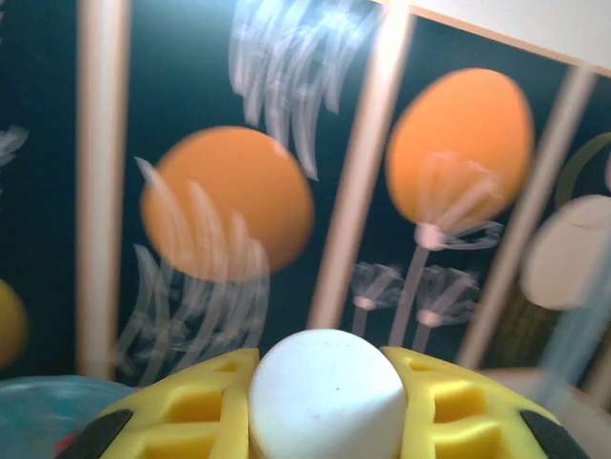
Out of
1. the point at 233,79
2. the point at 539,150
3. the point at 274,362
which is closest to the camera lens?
the point at 274,362

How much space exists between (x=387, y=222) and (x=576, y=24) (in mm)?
414

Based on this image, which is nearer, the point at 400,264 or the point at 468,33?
the point at 468,33

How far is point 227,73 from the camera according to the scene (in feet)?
1.540

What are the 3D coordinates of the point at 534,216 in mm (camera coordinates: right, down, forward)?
(424, -25, 697)

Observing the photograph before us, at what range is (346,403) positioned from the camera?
65 millimetres

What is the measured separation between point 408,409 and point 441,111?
576 mm

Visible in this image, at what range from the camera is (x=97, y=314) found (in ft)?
1.749

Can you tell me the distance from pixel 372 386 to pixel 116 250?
0.514 metres

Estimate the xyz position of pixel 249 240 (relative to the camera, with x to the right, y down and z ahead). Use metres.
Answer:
(-0.083, 0.017, 0.558)

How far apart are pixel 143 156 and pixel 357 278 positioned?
1.235 ft

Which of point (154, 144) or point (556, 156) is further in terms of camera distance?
point (556, 156)

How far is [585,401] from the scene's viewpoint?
0.819 metres

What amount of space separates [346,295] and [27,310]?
46.6 cm

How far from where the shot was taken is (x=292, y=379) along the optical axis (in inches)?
2.83

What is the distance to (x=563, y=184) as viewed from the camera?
27.11 inches

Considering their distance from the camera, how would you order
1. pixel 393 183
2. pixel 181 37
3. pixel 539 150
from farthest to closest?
pixel 539 150 > pixel 393 183 > pixel 181 37

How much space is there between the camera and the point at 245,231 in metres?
0.551

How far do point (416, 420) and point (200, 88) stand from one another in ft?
1.570

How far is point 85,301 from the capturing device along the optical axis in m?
0.522

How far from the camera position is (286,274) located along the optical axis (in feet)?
1.953

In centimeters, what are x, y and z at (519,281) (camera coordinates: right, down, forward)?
(42.5, 10.3, 74.9)

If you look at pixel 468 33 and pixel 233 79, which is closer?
pixel 233 79
